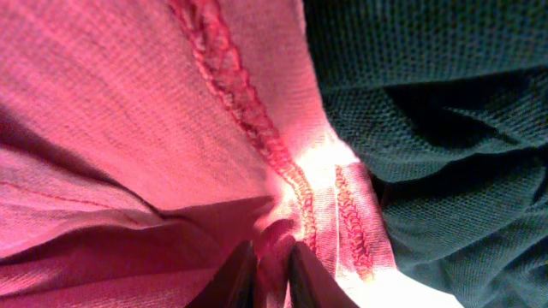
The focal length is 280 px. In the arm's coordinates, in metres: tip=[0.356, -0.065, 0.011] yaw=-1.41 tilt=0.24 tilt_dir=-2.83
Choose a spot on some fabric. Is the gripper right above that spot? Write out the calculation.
Fabric: pixel (431, 65)
Where the gripper would land: (271, 255)
Offset right in the picture ≈ 0.023 m
Offset up in the picture ≈ 0.072 m
Picture right, in the arm's axes = (cos(yaw), sin(yaw)) = (cos(-1.41), sin(-1.41)) = (0.160, -0.987)
Picture up, in the arm's axes = (-sin(yaw), cos(yaw)) = (0.987, 0.160)
Move = offset right × picture right + offset up × picture up = 0.023 × (0.160, -0.987) + 0.072 × (0.987, 0.160) = (0.075, -0.011) m
New position = tip + move = (0.356, -0.065) + (0.075, -0.011) = (0.431, -0.076) m
Length of the move = √(0.075² + (-0.011)²) = 0.076 m
Lined up (within 0.02 m)? 0.076 ≥ 0.02, so no
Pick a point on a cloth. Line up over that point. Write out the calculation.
Cloth: pixel (175, 156)
Where the gripper would land: (271, 255)
Offset right in the picture ≈ -0.022 m
Offset up in the picture ≈ 0.046 m
Picture right, in the arm's axes = (cos(yaw), sin(yaw)) = (cos(-1.41), sin(-1.41)) = (0.160, -0.987)
Picture up, in the arm's axes = (-sin(yaw), cos(yaw)) = (0.987, 0.160)
Move = offset right × picture right + offset up × picture up = -0.022 × (0.160, -0.987) + 0.046 × (0.987, 0.160) = (0.042, 0.029) m
New position = tip + move = (0.356, -0.065) + (0.042, 0.029) = (0.398, -0.036) m
Length of the move = √(0.042² + 0.029²) = 0.051 m
Already lined up (within 0.02 m)? 0.051 ≥ 0.02, so no
